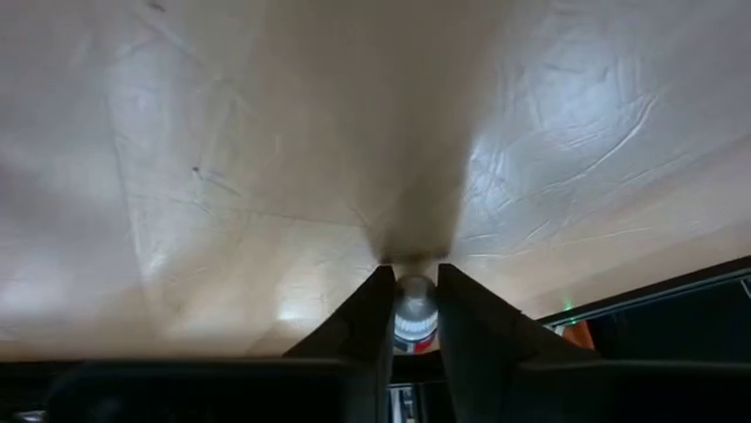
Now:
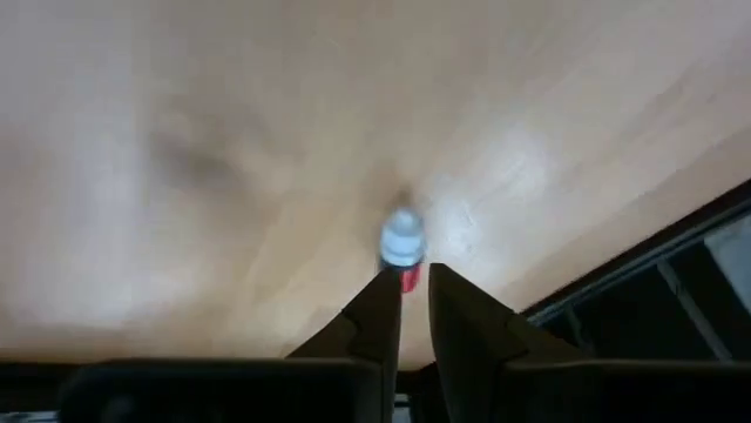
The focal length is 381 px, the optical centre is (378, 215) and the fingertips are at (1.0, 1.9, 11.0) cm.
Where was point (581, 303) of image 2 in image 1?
[630, 309]
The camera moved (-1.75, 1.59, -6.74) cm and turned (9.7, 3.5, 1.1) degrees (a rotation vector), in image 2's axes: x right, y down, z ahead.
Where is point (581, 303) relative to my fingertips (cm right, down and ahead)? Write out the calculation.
Match in image 1: (630, 309)
Lens distortion: small
Corrected for the turn = (630, 309) rotated by (-9.7, -3.5, -1.1) degrees = (613, 371)
Parallax in y = 371 - 303 = 68 px
Pixels from centre = 371 - 215 = 156 px
Depth = (focal length * move down - pixels from centre * move ahead) / parallax = (381 * 1.59 - 156 * (-6.74)) / 68 = (605.79 - (-1051.44)) / 68 = 1657.23 / 68 = 24.4 cm
Right of the camera = (x - centre x) * depth / focal length = (581 - 378) * 24.4 / 381 = 13.0 cm
Down from the camera = (y - centre y) * depth / focal length = (303 - 215) * 24.4 / 381 = 5.6 cm
From the fingertips = (right, down, depth) - fingertips = (13.0, 5.6, 24.4) - (1.0, 1.9, 11.0) = (12.0, 3.7, 13.4) cm
Is that point where the fingertips would close? no
